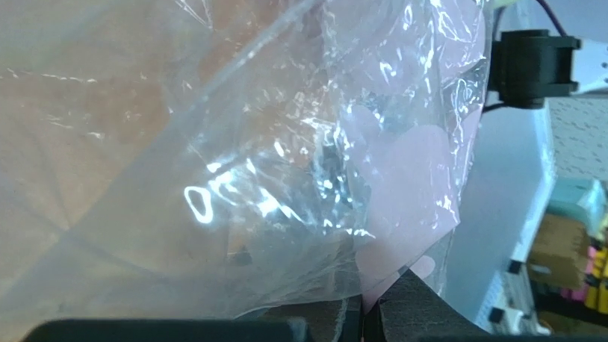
**Question:** From where the camera stands, is the spot at pixel column 523, row 106 or the spot at pixel column 54, row 190 closer? Reply in plain English.
**Answer:** The nearer one is the spot at pixel column 54, row 190.

**Question:** Compute the norm of the vector from the spot at pixel column 60, row 256 to the spot at pixel column 54, row 190. Reply in plain English.
**Answer:** That's roughly 34 mm.

**Question:** what is distance between the spot at pixel column 437, row 323 and the spot at pixel column 401, row 274
Reply in plain English.
**Answer:** Around 29 mm.

**Question:** Tell me the distance between the camera and the spot at pixel column 60, row 256. Reply in plain English.
**Answer:** I'd say 263 mm.

**Question:** Is it the spot at pixel column 30, row 57 or the spot at pixel column 401, row 274 that's farther from the camera? Reply in plain English.
**Answer:** The spot at pixel column 30, row 57 is the farther one.

**Question:** Who's closer to the camera, the spot at pixel column 201, row 337 or the spot at pixel column 437, row 323? Reply in plain English.
**Answer:** I'd say the spot at pixel column 201, row 337.

